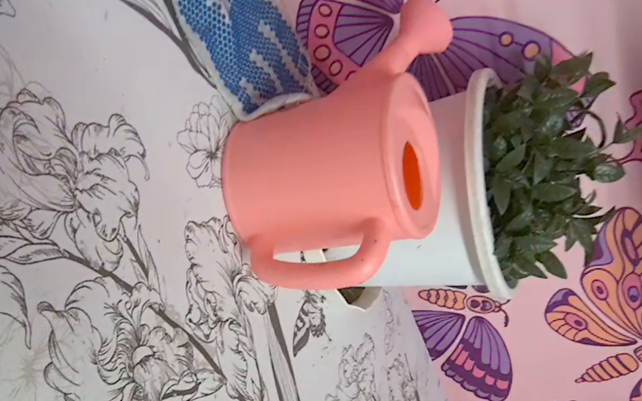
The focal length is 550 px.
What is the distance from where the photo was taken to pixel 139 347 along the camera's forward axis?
0.29m

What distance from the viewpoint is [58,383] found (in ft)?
0.78

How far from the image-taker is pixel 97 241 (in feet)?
0.90

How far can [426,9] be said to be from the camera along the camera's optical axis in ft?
1.39

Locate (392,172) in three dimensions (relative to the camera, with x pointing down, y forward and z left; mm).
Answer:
(-13, 325, -36)

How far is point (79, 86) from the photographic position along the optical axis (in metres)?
0.28

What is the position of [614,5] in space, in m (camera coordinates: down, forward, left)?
(-0.131, 0.474, -0.212)

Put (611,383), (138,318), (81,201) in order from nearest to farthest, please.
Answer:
1. (81,201)
2. (138,318)
3. (611,383)

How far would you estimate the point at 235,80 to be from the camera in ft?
1.32

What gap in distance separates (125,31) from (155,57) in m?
0.03

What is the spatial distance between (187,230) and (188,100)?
80 mm

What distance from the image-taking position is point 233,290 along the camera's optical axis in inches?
14.62

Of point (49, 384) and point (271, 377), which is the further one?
point (271, 377)

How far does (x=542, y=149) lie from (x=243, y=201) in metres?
0.22

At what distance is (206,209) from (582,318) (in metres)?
0.51

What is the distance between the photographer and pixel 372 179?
1.082ft

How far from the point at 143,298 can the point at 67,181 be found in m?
0.07

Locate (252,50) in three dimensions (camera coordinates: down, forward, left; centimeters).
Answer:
(-10.2, 42.8, 5.5)

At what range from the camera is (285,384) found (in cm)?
41.3

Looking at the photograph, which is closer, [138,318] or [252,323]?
[138,318]

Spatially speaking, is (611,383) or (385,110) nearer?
(385,110)

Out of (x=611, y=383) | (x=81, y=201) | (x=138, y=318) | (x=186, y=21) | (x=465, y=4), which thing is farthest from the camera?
(x=611, y=383)

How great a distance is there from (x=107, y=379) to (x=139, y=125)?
13.6 centimetres
